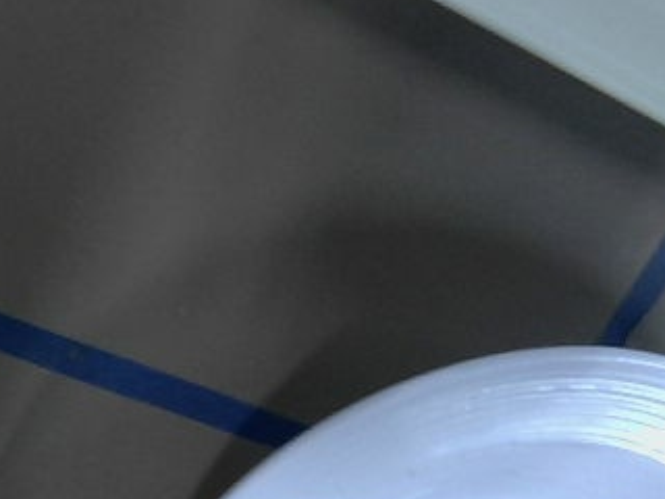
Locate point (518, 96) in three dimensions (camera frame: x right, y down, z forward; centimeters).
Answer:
(4.6, -3.8, 25.1)

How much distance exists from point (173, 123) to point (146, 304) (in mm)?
46

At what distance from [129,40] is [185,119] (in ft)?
0.07

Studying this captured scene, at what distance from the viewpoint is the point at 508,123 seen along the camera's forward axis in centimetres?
25.2

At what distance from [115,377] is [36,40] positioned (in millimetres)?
85

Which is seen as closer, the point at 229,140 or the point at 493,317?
the point at 229,140

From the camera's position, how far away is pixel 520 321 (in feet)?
0.89

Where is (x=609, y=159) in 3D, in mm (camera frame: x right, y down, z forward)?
(72, -23, 264)

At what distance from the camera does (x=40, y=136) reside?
0.721 feet

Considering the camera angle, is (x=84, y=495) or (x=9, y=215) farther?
(x=84, y=495)

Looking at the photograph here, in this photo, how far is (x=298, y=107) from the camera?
23.5cm

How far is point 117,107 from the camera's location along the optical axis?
22.3 cm

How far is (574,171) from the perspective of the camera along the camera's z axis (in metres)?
0.26

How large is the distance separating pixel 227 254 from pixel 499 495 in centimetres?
10.4

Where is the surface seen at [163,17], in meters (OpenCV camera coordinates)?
(-0.038, -0.052, 0.220)

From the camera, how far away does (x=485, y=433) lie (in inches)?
9.58

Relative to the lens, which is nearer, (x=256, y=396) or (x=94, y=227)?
(x=94, y=227)

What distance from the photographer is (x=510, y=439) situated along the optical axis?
0.25 metres

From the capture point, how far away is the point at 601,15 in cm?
24.7

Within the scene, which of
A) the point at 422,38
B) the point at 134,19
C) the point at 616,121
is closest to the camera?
the point at 134,19

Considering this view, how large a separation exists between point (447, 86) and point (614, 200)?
0.06 m

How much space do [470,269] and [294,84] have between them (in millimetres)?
70

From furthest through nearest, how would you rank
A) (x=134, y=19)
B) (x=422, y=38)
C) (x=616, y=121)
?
1. (x=616, y=121)
2. (x=422, y=38)
3. (x=134, y=19)
